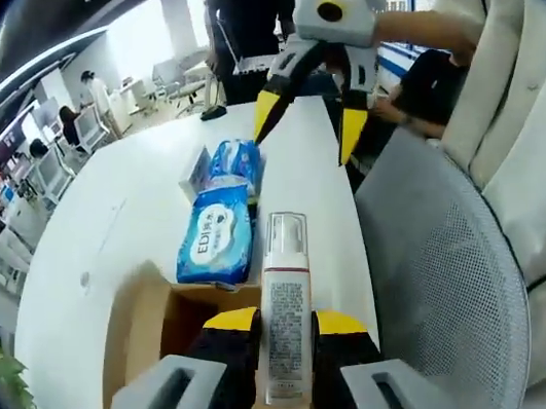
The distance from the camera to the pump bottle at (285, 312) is 0.10 m.
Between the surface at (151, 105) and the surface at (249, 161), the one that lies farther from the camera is the surface at (151, 105).
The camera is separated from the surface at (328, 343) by 0.07 m.
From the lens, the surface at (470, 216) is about 0.17 m away.
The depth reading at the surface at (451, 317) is 0.15 m.
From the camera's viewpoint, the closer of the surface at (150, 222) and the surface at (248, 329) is the surface at (248, 329).
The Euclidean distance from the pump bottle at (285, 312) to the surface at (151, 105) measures 4.50 m.
